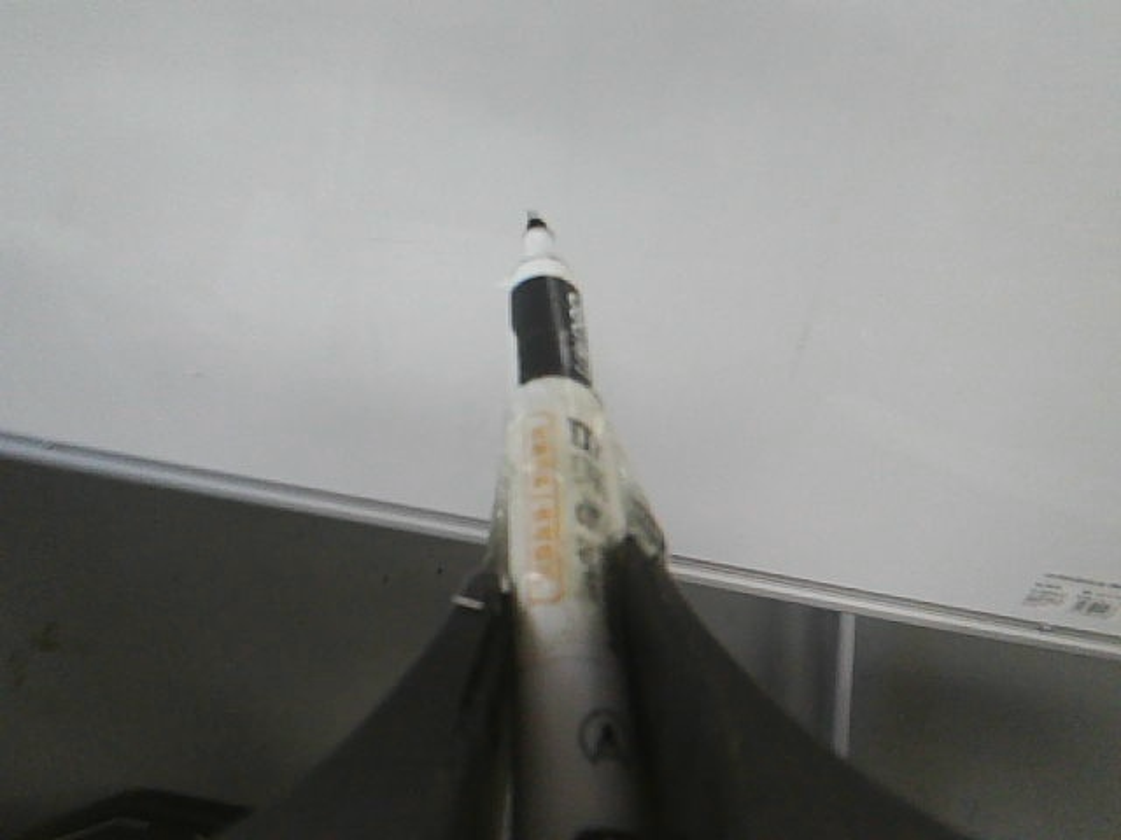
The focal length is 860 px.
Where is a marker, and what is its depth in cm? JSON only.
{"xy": [566, 506], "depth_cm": 11.5}
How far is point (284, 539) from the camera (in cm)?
112.2
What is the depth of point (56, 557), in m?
1.100
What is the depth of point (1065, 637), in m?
0.442
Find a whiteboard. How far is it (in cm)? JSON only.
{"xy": [834, 219], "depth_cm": 31.5}
